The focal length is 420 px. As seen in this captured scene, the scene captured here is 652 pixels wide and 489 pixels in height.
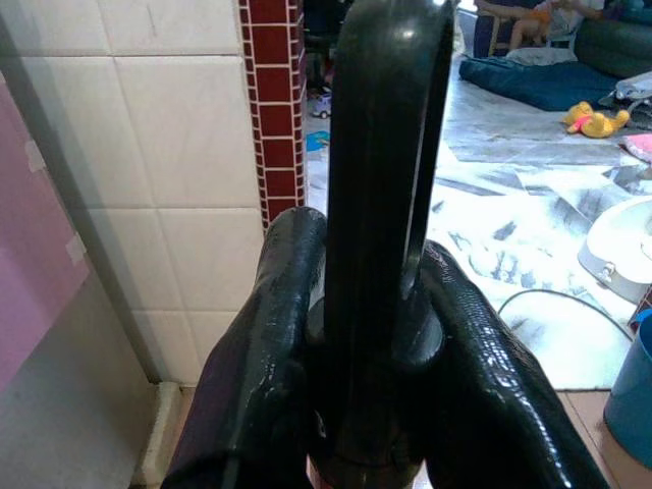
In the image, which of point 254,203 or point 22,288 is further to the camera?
point 254,203

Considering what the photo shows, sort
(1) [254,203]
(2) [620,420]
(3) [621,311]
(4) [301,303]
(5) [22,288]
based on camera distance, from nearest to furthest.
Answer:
1. (4) [301,303]
2. (5) [22,288]
3. (1) [254,203]
4. (2) [620,420]
5. (3) [621,311]

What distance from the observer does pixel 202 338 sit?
0.851 meters

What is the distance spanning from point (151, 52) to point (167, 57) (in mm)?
21

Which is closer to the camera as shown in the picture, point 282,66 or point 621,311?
point 282,66

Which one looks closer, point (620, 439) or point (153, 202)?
point (153, 202)

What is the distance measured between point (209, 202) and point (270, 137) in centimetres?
15.2

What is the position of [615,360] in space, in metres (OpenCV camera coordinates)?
(0.699, 0.283, 1.000)

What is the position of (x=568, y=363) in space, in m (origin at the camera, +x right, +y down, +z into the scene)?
(0.584, 0.290, 0.999)

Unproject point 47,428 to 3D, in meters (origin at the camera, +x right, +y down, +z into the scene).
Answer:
(-0.342, 0.225, 0.504)

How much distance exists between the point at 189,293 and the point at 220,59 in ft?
1.410

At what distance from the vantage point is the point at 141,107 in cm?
57.0

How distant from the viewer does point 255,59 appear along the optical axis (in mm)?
525

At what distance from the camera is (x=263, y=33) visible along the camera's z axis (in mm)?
508

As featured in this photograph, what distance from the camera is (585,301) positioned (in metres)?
1.162

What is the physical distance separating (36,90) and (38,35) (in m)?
0.075

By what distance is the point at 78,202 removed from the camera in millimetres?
666

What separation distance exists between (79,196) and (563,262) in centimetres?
131.7

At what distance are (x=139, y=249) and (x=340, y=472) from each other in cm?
72.4

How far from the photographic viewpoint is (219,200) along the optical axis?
25.62 inches

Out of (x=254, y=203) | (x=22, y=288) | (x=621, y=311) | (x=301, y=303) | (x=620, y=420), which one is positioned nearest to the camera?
(x=301, y=303)

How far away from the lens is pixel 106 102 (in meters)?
0.567

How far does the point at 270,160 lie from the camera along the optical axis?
605 millimetres
